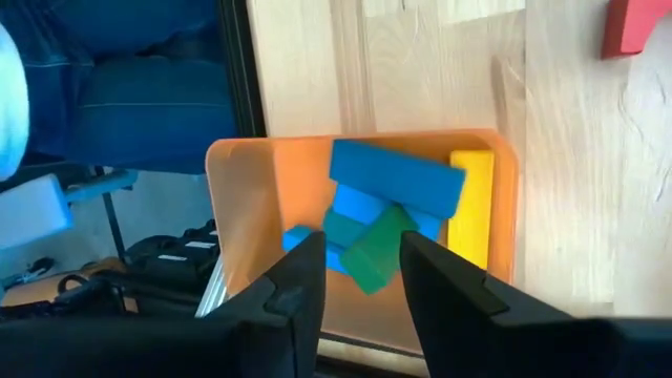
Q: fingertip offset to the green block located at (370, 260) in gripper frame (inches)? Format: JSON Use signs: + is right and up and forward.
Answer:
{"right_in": 0.3, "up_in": -1.4, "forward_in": 1.9}
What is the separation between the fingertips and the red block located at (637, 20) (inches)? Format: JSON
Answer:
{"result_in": 6.2}
